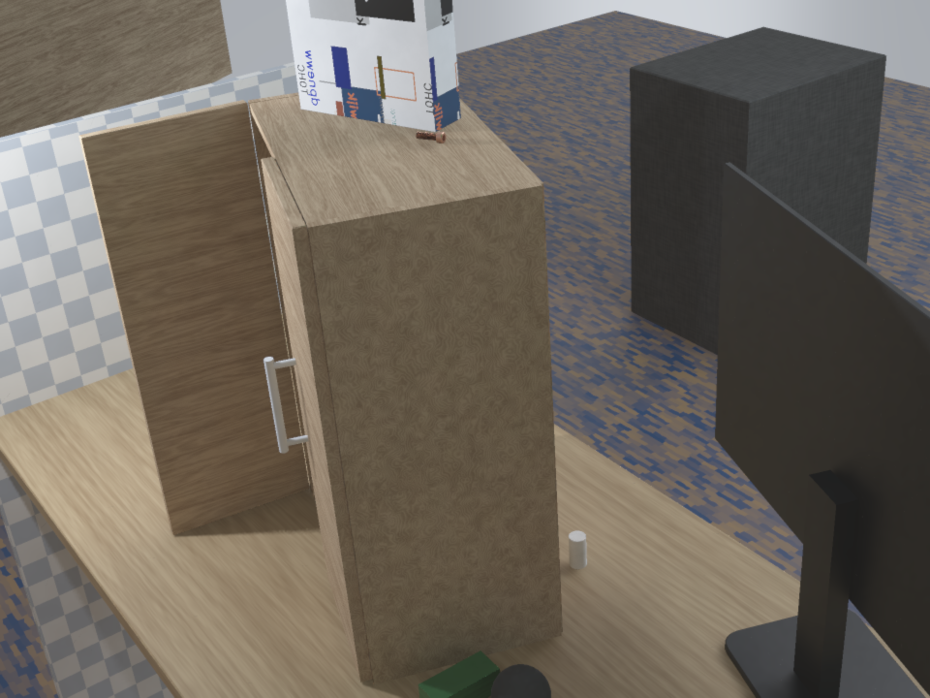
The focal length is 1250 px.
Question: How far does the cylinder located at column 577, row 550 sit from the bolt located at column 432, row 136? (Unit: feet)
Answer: 1.9 ft

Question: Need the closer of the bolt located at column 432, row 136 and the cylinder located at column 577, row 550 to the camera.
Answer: the bolt

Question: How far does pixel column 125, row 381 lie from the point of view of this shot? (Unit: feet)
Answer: 6.9 ft

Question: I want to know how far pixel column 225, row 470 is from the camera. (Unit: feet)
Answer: 5.6 ft

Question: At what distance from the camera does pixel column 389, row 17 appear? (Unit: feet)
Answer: 4.4 ft

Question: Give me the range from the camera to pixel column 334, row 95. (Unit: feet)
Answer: 4.7 ft

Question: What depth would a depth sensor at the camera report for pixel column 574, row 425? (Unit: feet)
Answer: 11.6 ft

